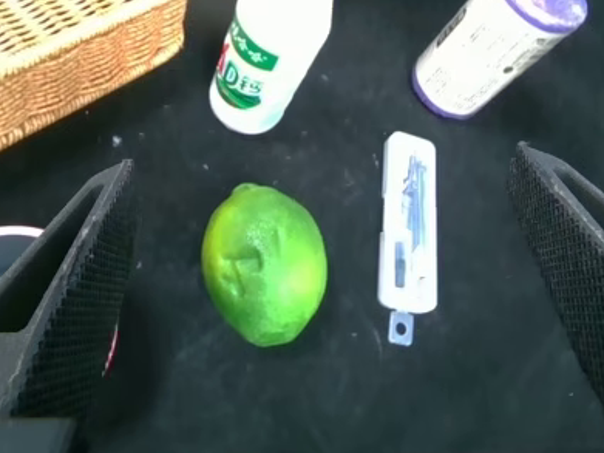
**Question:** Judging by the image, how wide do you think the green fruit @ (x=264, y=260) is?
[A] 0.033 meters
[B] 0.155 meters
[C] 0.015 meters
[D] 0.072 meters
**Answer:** [D]

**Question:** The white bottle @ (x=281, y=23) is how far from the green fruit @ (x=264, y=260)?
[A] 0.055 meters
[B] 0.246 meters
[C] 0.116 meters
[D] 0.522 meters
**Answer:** [C]

